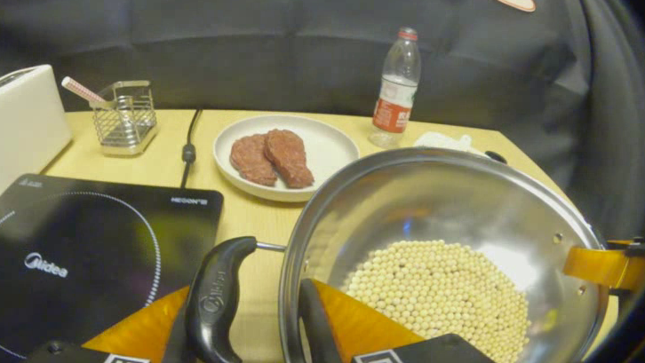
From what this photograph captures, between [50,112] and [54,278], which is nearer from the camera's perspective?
[54,278]

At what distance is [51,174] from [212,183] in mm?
279

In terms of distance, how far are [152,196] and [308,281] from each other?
18.6cm

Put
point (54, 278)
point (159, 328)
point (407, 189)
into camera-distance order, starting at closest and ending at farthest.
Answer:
1. point (159, 328)
2. point (54, 278)
3. point (407, 189)

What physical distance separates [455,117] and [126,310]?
29.85 inches

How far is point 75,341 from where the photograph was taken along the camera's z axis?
0.345 feet

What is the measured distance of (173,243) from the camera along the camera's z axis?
0.203 m

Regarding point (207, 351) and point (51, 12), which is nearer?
point (207, 351)

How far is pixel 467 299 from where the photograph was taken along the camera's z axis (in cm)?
21.3

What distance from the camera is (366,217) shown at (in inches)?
9.32

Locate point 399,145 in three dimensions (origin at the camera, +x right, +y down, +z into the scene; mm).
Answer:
(149, -73, 524)

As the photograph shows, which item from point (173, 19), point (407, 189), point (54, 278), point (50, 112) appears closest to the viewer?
point (54, 278)

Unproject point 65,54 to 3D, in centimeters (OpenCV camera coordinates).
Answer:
(-52.5, -31.1, 35.6)

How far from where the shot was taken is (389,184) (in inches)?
9.42

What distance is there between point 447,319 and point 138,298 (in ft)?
0.791

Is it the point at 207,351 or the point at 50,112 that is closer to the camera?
the point at 207,351

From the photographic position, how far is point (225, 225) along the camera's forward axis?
0.998 feet

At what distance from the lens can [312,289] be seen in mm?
137

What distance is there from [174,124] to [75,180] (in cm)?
28.1

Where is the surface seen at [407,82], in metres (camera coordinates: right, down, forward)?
(0.149, -0.177, 0.431)

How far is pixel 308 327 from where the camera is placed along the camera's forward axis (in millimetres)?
109

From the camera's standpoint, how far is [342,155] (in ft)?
1.463

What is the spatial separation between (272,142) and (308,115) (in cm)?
20.2
